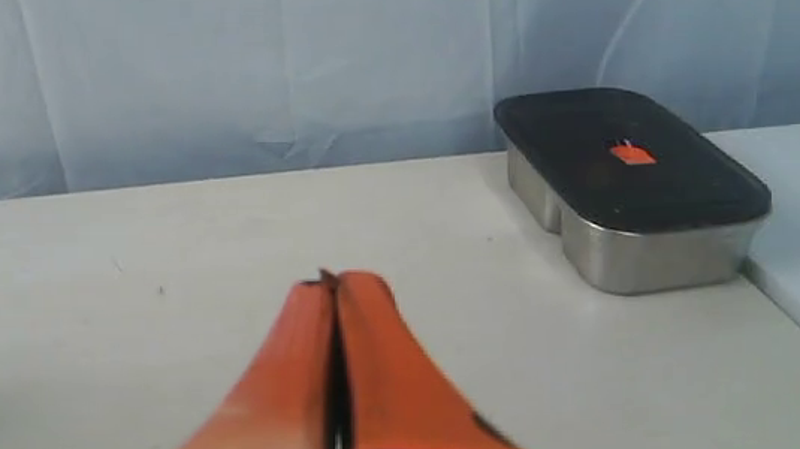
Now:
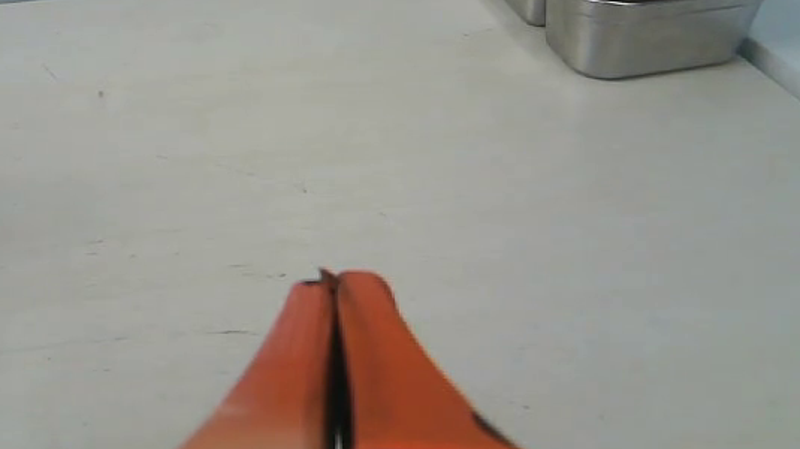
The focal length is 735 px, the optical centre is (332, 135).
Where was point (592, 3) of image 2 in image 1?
[602, 231]
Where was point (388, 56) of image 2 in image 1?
[418, 259]
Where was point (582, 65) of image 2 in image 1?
[595, 279]
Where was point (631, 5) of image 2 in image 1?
[637, 235]
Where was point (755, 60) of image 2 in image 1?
[756, 279]
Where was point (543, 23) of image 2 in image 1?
[559, 232]
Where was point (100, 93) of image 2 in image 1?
[162, 288]
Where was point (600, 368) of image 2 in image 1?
out of view
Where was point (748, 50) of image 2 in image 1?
[748, 268]
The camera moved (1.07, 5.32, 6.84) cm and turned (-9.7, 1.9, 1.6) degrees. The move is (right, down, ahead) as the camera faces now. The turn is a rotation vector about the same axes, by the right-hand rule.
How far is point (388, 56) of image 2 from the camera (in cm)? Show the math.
Same point in image 1: (418, 259)
Lens distortion: small
Corrected for the turn = (418, 259) rotated by (9.7, -1.9, -1.6) degrees = (394, 131)
Shift in y = 131 - 56 = 75 px
Pixels from centre = 131 - 135 = -4 px
Depth = (focal length * move down - pixels from centre * move ahead) / shift = (735 * 5.32 - (-4) * 6.84) / 75 = (3910.2 - (-27.36)) / 75 = 3937.56 / 75 = 52.5 cm
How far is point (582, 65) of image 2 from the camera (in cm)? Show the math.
Same point in image 1: (595, 279)
Lens distortion: small
Corrected for the turn = (595, 279) rotated by (9.7, -1.9, -1.6) degrees = (566, 145)
Shift in y = 145 - 65 = 80 px
Pixels from centre = 145 - 135 = 10 px
Depth = (focal length * move down - pixels from centre * move ahead) / shift = (735 * 5.32 - 10 * 6.84) / 80 = (3910.2 - 68.4) / 80 = 3841.8 / 80 = 48.0 cm
